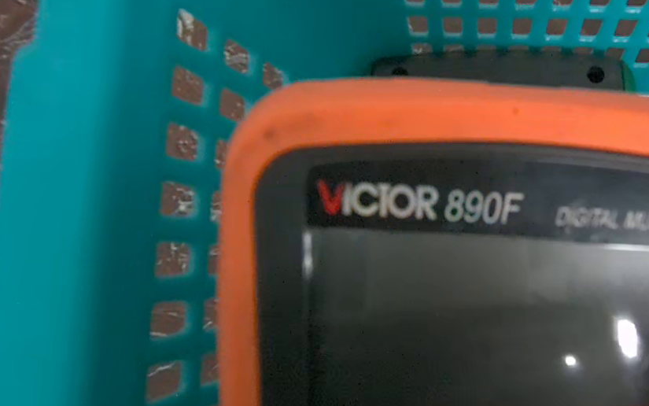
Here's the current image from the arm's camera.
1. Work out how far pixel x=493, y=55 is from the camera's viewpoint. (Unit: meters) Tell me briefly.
Pixel x=493, y=55 lies at roughly 0.157 m from the camera.
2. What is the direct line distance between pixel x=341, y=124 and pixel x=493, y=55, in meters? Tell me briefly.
From pixel x=341, y=124 to pixel x=493, y=55 it is 0.108 m.
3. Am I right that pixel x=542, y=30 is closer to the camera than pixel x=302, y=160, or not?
No
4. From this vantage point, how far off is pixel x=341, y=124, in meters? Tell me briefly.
In camera coordinates, pixel x=341, y=124 has a depth of 0.067 m.
